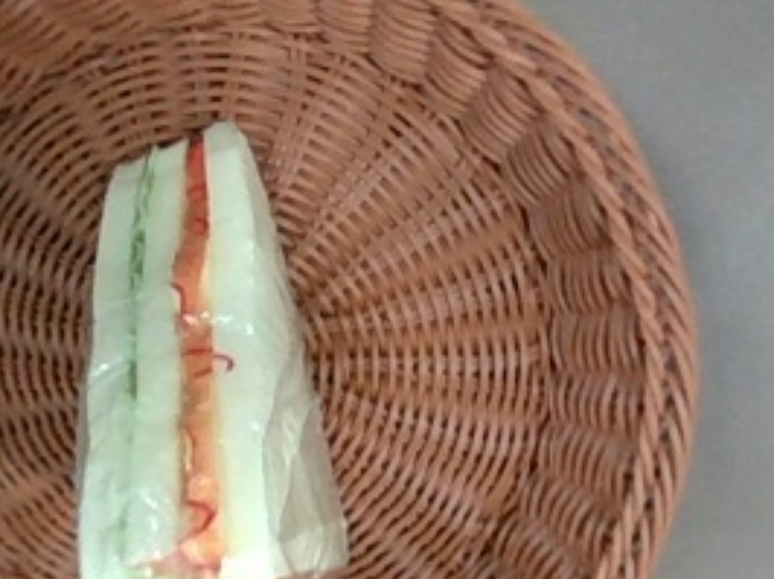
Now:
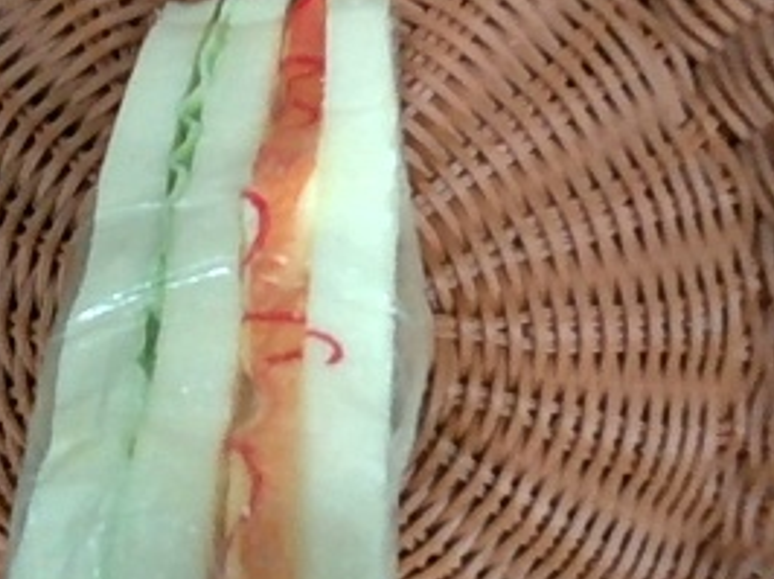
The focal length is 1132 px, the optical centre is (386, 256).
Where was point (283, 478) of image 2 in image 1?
[207, 437]
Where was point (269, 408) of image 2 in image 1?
[195, 402]
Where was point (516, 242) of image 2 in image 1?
[369, 261]
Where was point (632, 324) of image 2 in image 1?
[452, 297]
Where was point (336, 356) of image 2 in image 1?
[230, 366]
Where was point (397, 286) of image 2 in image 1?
[261, 320]
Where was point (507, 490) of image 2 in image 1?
[398, 417]
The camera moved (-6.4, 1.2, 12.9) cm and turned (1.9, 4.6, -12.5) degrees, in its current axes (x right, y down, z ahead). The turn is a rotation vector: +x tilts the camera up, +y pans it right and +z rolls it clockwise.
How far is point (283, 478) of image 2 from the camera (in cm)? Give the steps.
Same point in image 1: (207, 437)
Lens distortion: small
With the camera's turn undone = (207, 437) rotated by (-1.9, -4.6, 12.5) degrees = (72, 425)
Parallax in x = 72 - 283 = -211 px
Pixels from centre = 72 - 386 = -314 px
Depth = (focal length * move right - pixels from centre * move ahead) / parallax = (1132 * (-6.4) - (-314) * 12.9) / (-211) = (-7244.8 - (-4050.6)) / (-211) = -3194.2 / (-211) = 15.1 cm
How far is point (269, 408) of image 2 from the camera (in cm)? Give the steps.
Same point in image 1: (195, 402)
Lens distortion: small
With the camera's turn undone = (195, 402) rotated by (-1.9, -4.6, 12.5) degrees = (68, 387)
Parallax in x = 68 - 269 = -201 px
Pixels from centre = 68 - 386 = -318 px
Depth = (focal length * move right - pixels from centre * move ahead) / parallax = (1132 * (-6.4) - (-318) * 12.9) / (-201) = (-7244.8 - (-4102.2)) / (-201) = -3142.6 / (-201) = 15.6 cm
